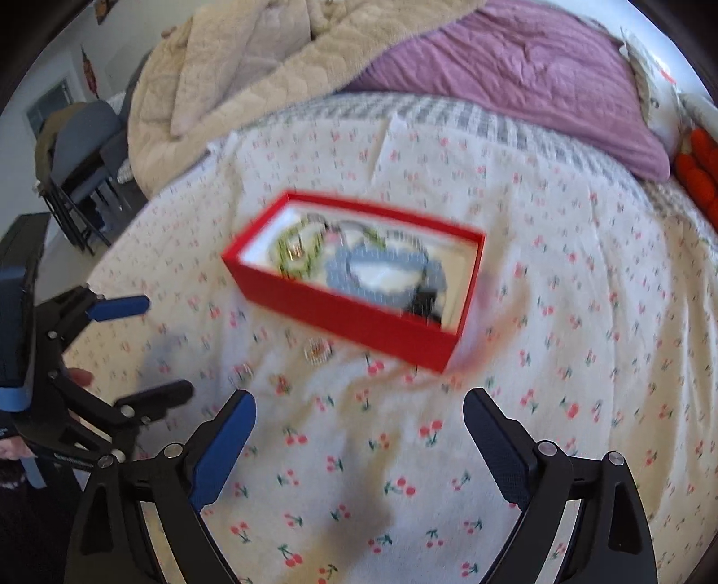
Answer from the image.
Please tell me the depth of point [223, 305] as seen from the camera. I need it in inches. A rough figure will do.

Maybe 9 inches.

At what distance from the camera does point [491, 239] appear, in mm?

Depth: 234 millimeters.

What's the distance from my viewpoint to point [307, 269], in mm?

Point [307, 269] sits about 195 millimeters away.

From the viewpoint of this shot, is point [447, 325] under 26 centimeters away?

yes

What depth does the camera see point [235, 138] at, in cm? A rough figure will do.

Estimated at 42 centimeters.

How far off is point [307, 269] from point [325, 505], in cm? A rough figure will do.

roughly 16 centimeters

